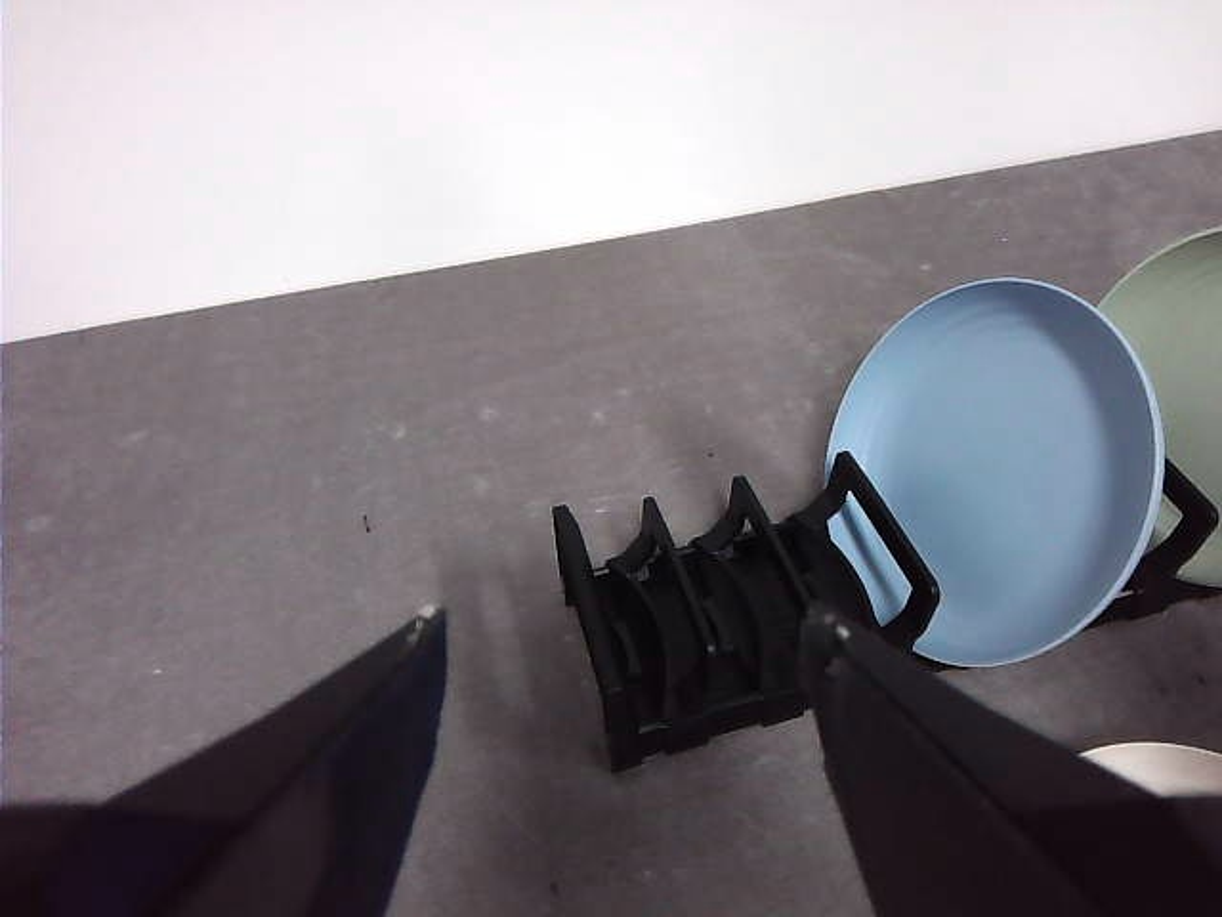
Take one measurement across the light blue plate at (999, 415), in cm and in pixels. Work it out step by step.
Real span ~ 19.4 cm
Edge pixels: (928, 300), (1085, 625)
Apparent span = sqrt((1085 - 928)**2 + (625 - 300)**2) = 361 px
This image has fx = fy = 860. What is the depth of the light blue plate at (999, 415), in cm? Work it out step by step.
Distance = focal length * real span / apparent span = 860 * 19.4 / 361 = 46.2 cm
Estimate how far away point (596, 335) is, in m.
0.72
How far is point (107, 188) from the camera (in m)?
0.67
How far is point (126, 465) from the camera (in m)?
0.62
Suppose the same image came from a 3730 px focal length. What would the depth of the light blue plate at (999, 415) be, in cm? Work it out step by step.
Distance = focal length * real span / apparent span = 3730 * 19.4 / 361 = 200.4 cm
